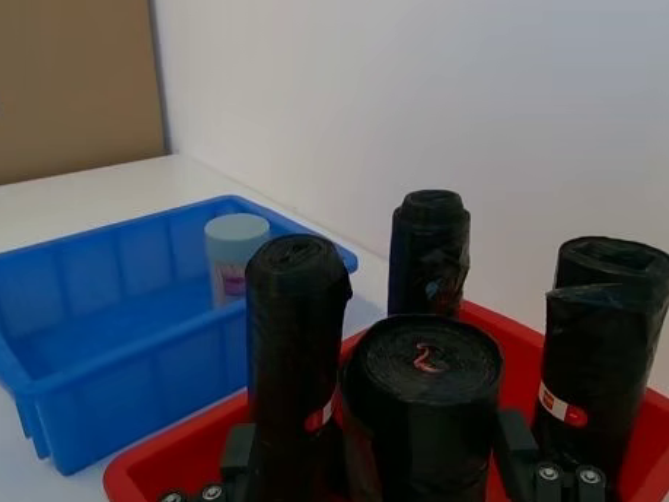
### Work out how far the spot at pixel (420, 434) is from the spot at pixel (249, 475). Measure in metres. Roughly is fine.
0.05 m.

### What is the depth value of the spot at pixel (134, 56)?
A: 0.81 m
B: 0.55 m
C: 0.37 m
D: 1.18 m
A

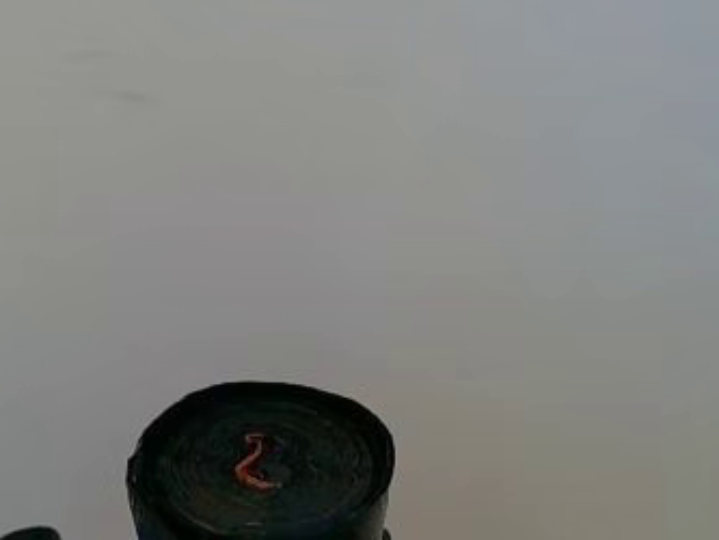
### Work out how far the spot at pixel (268, 271) is from the spot at pixel (184, 102).
A: 0.10 m
B: 0.21 m
A

### What is the depth value of the spot at pixel (184, 102)?
A: 0.23 m
B: 0.47 m
B

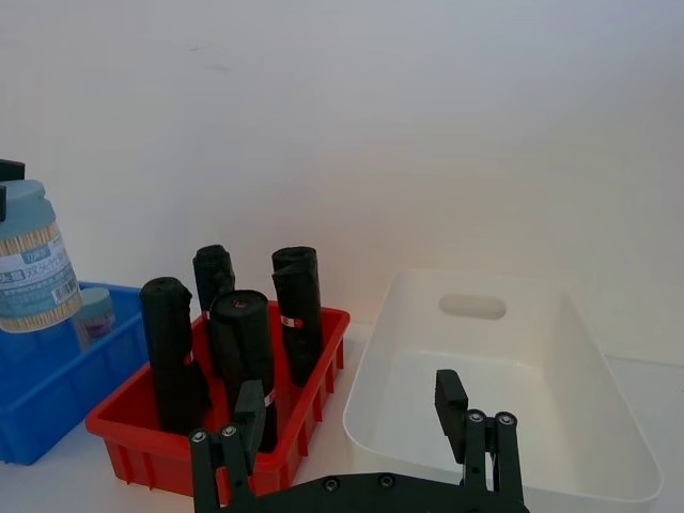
### Work out how far the spot at pixel (284, 18) is from the spot at pixel (79, 84).
A: 0.33 m
B: 0.15 m
C: 0.22 m
D: 0.10 m
A

### What is the depth value of the spot at pixel (79, 84)?
A: 1.32 m
B: 0.61 m
C: 2.86 m
B

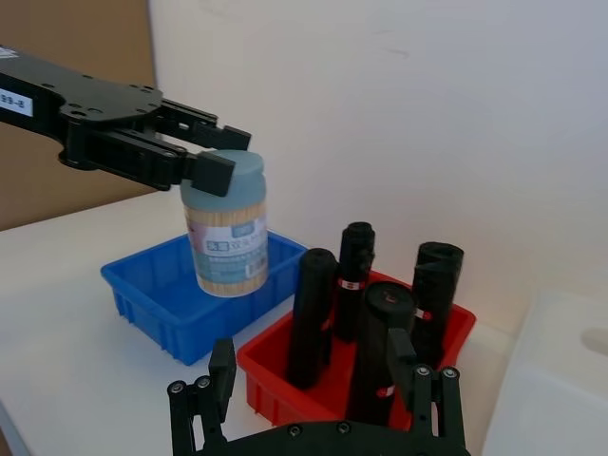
### Work out how far the spot at pixel (364, 317) is from the spot at pixel (444, 56).
A: 0.71 m
B: 1.40 m
C: 0.36 m
D: 2.77 m
C

### What is the depth value of the spot at pixel (96, 81)?
A: 0.08 m
B: 0.13 m
C: 0.21 m
C

